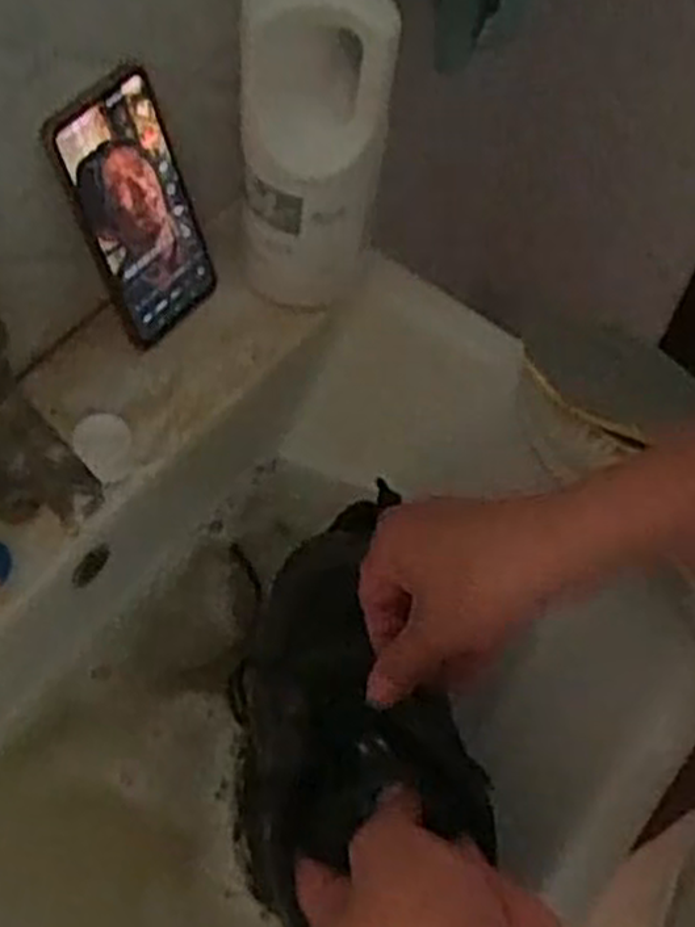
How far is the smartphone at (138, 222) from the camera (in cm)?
62.6
